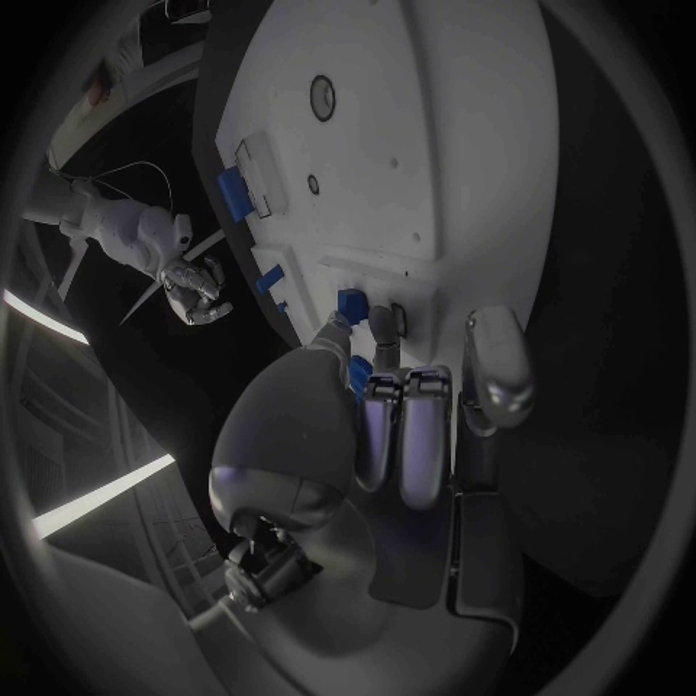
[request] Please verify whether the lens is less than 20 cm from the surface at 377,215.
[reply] yes
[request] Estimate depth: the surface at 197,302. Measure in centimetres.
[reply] 30.7 cm
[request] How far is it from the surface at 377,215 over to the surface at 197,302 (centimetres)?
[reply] 37.3 cm
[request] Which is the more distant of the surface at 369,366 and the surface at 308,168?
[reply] the surface at 369,366
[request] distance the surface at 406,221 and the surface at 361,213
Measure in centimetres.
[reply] 3.1 cm
